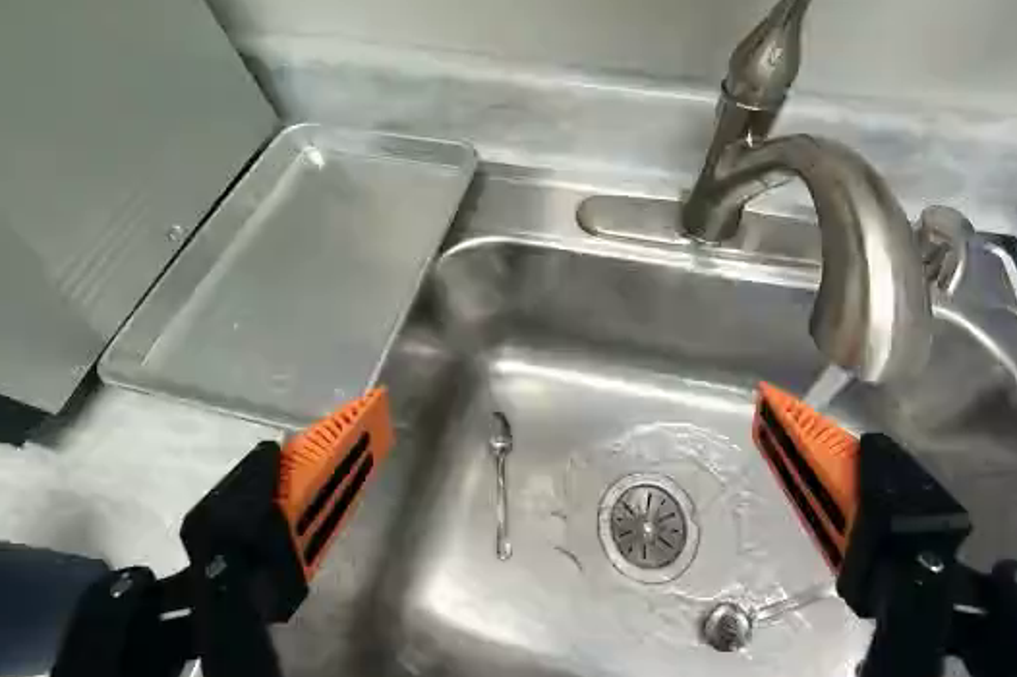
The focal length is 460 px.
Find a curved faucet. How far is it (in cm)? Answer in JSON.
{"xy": [861, 244], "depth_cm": 21.0}
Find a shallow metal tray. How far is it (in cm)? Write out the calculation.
Position in the image: (290, 281)
Opposite edges: (206, 409), (413, 136)
Size in pixels = √((413 − 206)² + (409 − 136)²) = 343 px
Physical size ≈ 32.5 cm
Depth = focal length × physical size / size in pixels = 460 × 32.5 / 343 = 43.6 cm
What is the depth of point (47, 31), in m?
0.298
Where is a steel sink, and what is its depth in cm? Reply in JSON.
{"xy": [552, 643], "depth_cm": 46.6}
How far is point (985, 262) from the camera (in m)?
0.445
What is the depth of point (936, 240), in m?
0.396
